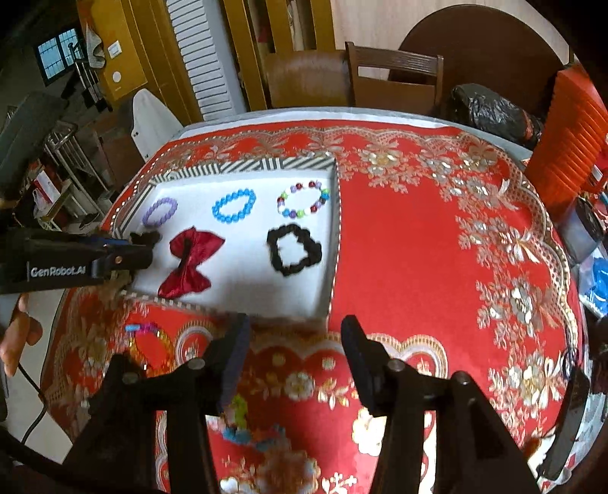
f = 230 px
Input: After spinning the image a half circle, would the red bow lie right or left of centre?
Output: right
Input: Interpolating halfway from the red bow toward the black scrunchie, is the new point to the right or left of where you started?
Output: right
